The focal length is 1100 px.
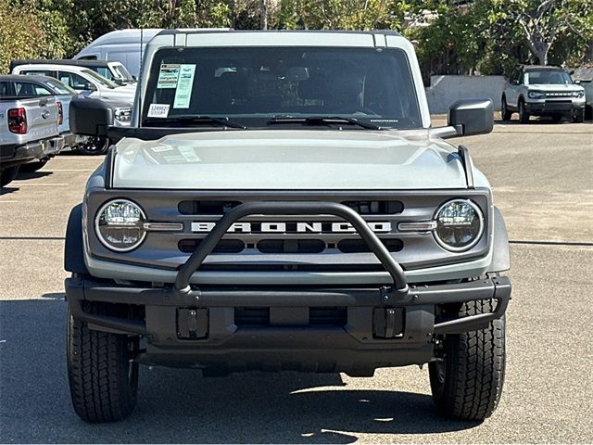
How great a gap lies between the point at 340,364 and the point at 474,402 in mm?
795

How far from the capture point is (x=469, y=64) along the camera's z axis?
4088 cm

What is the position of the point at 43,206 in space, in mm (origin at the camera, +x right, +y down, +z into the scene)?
(-3223, -206, 14008)

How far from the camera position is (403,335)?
181 inches

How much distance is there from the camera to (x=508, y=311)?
803 centimetres

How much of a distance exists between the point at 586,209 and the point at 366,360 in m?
9.60

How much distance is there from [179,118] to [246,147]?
0.95 metres

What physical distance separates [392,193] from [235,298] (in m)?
0.80

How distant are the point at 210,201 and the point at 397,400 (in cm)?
178

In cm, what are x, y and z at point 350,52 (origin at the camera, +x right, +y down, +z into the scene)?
(32, -102, 659)

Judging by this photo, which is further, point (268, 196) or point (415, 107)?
point (415, 107)

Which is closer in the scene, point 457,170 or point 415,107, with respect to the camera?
point 457,170

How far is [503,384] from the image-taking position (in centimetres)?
557

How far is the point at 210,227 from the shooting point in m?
4.63

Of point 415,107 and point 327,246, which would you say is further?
point 415,107

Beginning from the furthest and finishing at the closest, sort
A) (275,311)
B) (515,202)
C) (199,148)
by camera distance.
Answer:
(515,202) → (199,148) → (275,311)

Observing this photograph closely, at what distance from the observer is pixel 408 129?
6109 millimetres

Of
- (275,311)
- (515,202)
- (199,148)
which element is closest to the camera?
(275,311)

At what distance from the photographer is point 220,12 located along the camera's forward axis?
1544 inches

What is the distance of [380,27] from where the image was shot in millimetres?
42281

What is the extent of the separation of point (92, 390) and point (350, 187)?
1.55 m

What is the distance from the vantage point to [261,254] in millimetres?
4609

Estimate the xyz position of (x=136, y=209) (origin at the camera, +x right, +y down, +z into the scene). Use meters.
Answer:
(-0.68, -0.05, 4.69)
